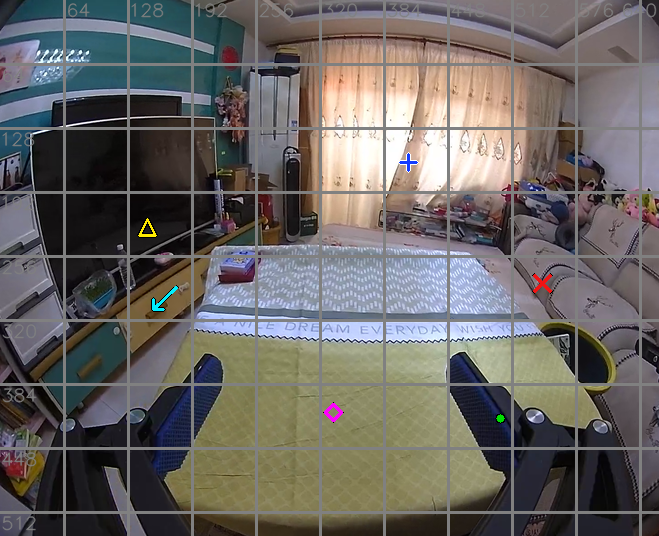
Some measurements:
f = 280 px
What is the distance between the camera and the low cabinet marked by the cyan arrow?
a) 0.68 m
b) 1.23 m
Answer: b)
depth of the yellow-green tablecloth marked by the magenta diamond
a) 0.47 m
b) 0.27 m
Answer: b)
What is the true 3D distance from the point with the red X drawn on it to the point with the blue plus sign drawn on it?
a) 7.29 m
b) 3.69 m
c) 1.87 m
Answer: c)
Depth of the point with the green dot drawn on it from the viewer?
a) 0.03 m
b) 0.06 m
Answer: b)
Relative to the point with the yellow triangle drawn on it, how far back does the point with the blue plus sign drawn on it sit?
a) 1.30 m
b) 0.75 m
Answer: a)
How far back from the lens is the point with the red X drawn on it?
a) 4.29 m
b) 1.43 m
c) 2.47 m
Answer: b)
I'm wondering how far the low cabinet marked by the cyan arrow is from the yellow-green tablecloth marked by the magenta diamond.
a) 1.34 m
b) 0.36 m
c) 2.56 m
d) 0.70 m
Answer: a)
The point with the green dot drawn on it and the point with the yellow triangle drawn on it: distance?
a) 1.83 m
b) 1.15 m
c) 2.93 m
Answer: a)
